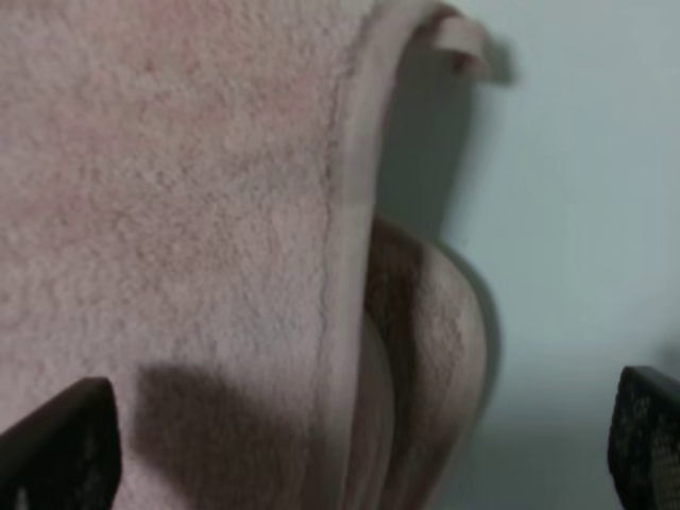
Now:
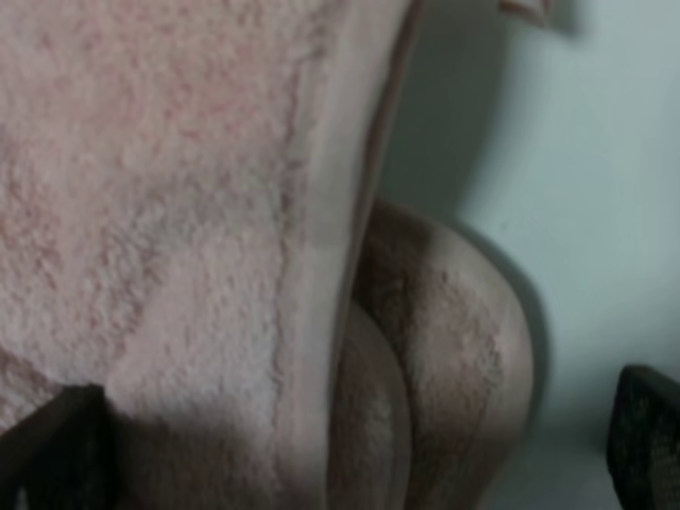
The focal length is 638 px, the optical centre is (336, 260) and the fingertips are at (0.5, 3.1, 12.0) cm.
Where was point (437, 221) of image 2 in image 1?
[416, 233]
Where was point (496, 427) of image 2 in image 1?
[459, 394]
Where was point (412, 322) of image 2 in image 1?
[395, 309]
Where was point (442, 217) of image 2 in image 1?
[422, 233]
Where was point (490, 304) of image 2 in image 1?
[452, 294]
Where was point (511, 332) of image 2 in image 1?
[468, 315]
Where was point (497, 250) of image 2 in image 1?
[462, 260]
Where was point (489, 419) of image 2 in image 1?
[453, 386]
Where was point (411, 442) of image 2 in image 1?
[394, 409]
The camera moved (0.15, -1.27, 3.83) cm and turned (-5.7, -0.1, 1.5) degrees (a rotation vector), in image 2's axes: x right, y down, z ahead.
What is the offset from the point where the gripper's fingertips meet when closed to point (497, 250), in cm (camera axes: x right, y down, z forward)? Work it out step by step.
In image 1: (462, 260)
Lens distortion: small
Without the rotation = (462, 260) rotated by (5.7, 0.1, -1.5) degrees = (463, 193)
Parallax in y = 193 - 250 = -57 px
Pixels from centre = 193 - 260 = -67 px
Depth = (focal length × move down - pixels from centre × move ahead) / parallax = (638 × (-1.27) - (-67) × 3.83) / (-57) = (-810.26 - (-256.61)) / (-57) = -553.65 / (-57) = 9.7 cm
Right of the camera = (x - centre x) × depth / focal length = (497 - 336) × 9.7 / 638 = 2.4 cm
Down from the camera = (y - centre y) × depth / focal length = (250 - 260) × 9.7 / 638 = -0.2 cm
From the fingertips = (right, down, depth) - fingertips = (2.4, -0.2, 9.7) - (0.5, 3.1, 12.0) = (1.9, -3.3, -2.3) cm
Between the fingers? no
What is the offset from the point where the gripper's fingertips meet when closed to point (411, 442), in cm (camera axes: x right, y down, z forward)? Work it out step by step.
In image 1: (394, 409)
Lens distortion: small
Without the rotation = (394, 409) rotated by (5.7, 0.1, -1.5) degrees = (397, 342)
Parallax in y = 342 - 442 = -100 px
Pixels from centre = 342 - 260 = 82 px
Depth = (focal length × move down - pixels from centre × move ahead) / parallax = (638 × (-1.27) - 82 × 3.83) / (-100) = (-810.26 - 314.06) / (-100) = -1124.32 / (-100) = 11.2 cm
Right of the camera = (x - centre x) × depth / focal length = (411 - 336) × 11.2 / 638 = 1.3 cm
Down from the camera = (y - centre y) × depth / focal length = (442 - 260) × 11.2 / 638 = 3.2 cm
From the fingertips = (right, down, depth) - fingertips = (1.3, 3.2, 11.2) - (0.5, 3.1, 12.0) = (0.8, 0.1, -0.8) cm
Between the fingers? yes
